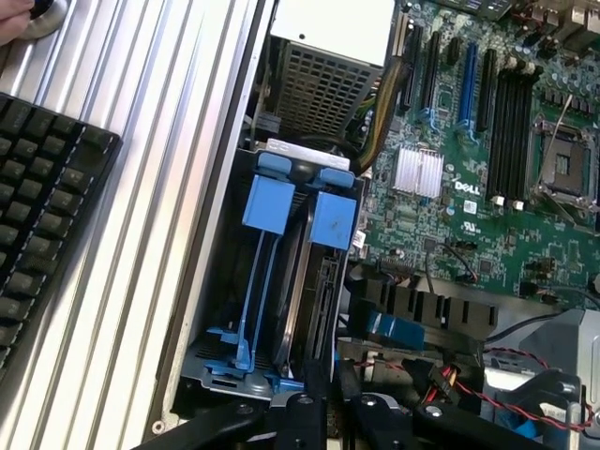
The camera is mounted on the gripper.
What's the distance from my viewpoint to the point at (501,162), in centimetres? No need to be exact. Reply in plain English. The camera sees the point at (501,162) at a depth of 36 cm.
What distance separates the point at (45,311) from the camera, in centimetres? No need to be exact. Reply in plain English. The distance from the camera to the point at (45,311) is 30 cm.
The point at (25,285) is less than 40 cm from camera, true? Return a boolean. True
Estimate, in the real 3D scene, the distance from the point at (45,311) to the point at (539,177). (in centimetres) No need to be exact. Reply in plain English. The distance of the point at (45,311) from the point at (539,177) is about 46 cm.
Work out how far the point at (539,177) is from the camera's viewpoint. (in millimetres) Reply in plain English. From the viewpoint of this photo, the point at (539,177) is 357 mm away.
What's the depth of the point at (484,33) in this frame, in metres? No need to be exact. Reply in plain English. Relative to the camera, the point at (484,33) sits at a depth of 0.38 m.
